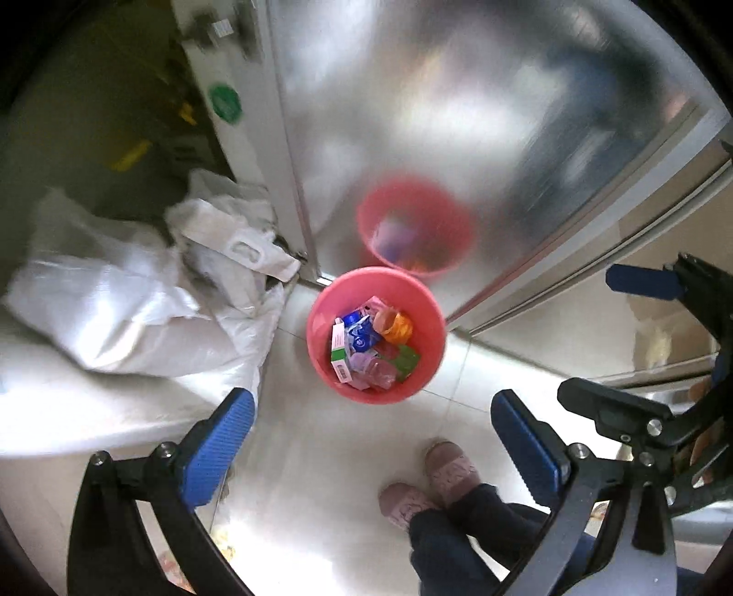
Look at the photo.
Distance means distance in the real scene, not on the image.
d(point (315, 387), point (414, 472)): 307 mm
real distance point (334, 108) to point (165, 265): 259 mm
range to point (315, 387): 602 mm
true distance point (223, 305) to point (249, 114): 332 mm
